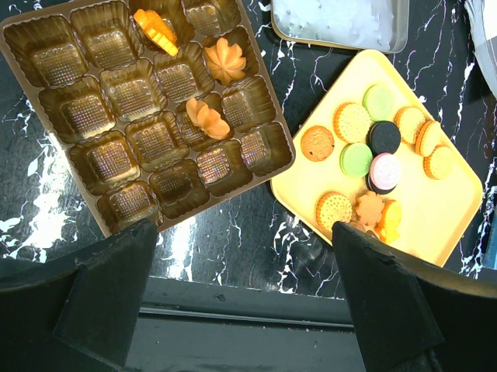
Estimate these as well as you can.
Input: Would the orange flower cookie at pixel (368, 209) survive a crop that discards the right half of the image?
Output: No
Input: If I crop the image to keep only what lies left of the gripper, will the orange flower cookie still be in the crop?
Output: No
